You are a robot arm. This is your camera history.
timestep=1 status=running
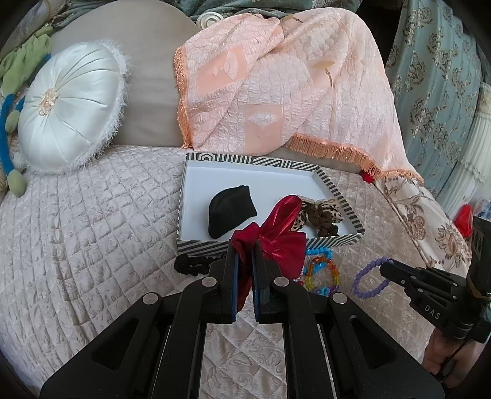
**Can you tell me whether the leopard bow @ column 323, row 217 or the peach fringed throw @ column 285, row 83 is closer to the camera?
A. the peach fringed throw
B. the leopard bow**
B

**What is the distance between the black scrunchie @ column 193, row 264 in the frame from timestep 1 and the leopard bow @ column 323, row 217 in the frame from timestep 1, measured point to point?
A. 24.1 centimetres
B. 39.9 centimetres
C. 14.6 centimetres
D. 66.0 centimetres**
A

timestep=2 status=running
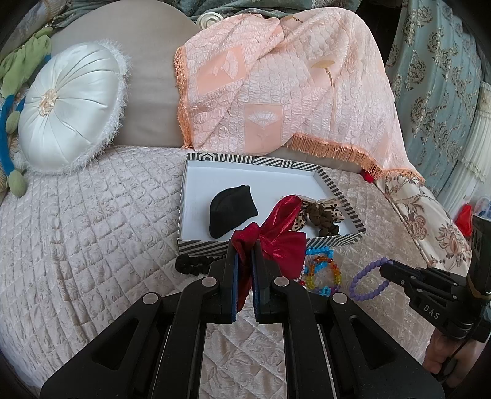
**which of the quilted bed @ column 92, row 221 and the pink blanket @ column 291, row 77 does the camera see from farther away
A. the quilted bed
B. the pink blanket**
B

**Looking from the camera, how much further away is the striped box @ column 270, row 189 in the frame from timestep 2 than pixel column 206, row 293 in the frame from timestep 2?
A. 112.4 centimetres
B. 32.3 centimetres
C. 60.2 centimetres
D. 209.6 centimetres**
B

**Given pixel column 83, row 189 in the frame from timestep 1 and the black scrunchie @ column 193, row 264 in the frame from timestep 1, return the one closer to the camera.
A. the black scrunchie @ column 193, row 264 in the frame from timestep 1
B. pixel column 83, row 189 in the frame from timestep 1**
A

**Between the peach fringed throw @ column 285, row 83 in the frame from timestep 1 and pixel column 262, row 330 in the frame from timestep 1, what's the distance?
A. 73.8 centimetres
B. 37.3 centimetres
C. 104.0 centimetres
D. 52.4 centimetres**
D

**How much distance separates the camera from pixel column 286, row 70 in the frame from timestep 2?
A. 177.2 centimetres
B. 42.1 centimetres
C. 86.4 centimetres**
B

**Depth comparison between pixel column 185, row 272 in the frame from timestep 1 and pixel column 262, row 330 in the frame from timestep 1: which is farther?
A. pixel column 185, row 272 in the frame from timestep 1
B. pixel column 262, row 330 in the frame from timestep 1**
A

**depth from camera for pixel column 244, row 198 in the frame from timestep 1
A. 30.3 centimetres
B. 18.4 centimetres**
A

